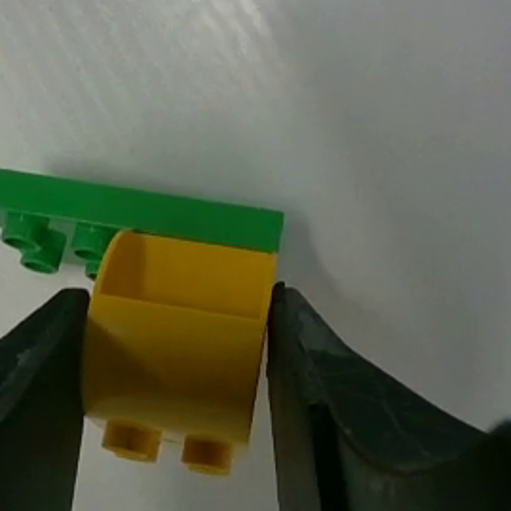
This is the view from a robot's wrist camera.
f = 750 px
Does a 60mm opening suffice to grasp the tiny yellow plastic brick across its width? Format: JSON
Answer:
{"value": true}
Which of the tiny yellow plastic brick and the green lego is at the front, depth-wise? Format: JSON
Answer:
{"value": "tiny yellow plastic brick"}
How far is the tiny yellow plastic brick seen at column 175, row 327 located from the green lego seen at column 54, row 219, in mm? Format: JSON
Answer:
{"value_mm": 43}
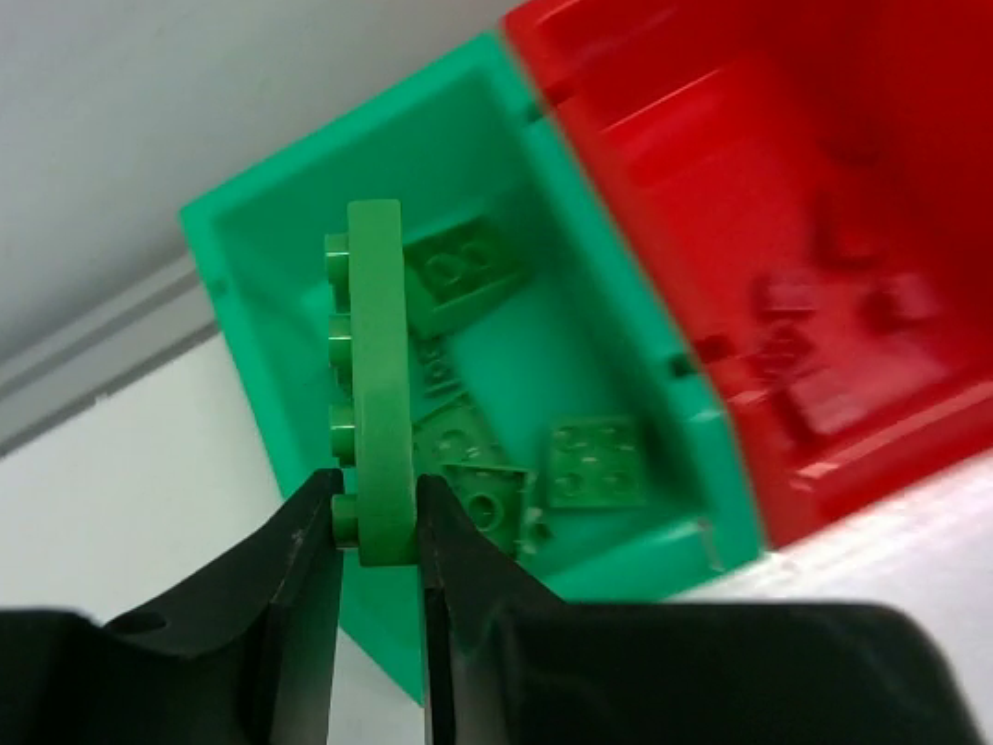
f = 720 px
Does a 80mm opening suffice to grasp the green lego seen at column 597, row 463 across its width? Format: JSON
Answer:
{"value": true}
